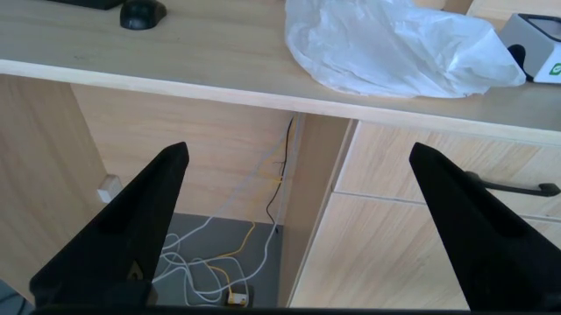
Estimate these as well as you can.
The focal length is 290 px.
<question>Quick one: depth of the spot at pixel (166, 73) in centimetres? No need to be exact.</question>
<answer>About 33 cm.</answer>
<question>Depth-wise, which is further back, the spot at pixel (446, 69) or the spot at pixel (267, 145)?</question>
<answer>The spot at pixel (267, 145) is the farther one.</answer>
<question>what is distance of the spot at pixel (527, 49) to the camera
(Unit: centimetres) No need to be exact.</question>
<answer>Looks like 44 cm.</answer>
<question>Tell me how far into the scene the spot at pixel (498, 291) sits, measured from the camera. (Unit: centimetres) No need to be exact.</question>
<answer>The spot at pixel (498, 291) sits about 8 cm away.</answer>
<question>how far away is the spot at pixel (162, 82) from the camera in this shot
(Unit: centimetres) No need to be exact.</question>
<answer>Maybe 32 cm.</answer>
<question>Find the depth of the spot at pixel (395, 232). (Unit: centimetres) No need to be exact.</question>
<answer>Depth: 48 cm.</answer>
